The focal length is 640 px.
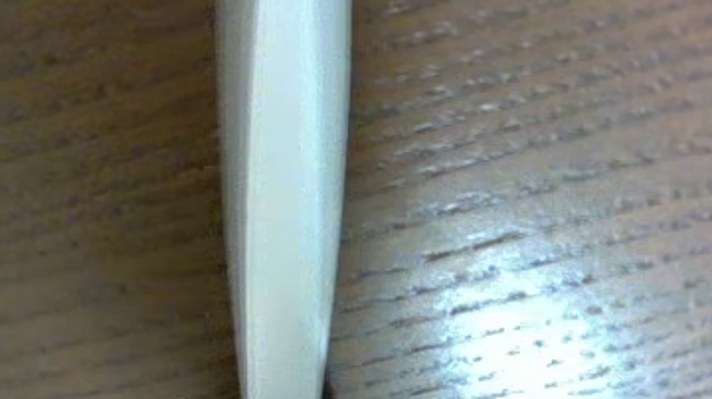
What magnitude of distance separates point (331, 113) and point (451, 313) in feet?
0.109

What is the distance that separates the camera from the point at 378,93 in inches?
3.10

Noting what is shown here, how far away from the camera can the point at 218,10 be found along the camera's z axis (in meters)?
0.073

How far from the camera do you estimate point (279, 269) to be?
8.1 centimetres

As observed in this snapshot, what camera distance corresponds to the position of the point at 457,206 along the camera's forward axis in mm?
85

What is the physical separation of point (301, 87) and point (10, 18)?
34 millimetres

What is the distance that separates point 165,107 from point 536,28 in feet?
0.146

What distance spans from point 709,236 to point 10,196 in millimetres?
91

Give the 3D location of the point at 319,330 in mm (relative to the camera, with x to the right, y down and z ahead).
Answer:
(-5, 18, 86)

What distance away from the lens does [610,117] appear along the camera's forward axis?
0.084m

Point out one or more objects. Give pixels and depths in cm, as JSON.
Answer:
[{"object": "white spoon", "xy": [277, 168], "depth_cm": 7.7}]

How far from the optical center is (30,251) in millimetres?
79

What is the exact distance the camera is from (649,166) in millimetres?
86

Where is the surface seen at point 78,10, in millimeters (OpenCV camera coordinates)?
(-32, -22, 71)

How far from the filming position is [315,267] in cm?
8.2
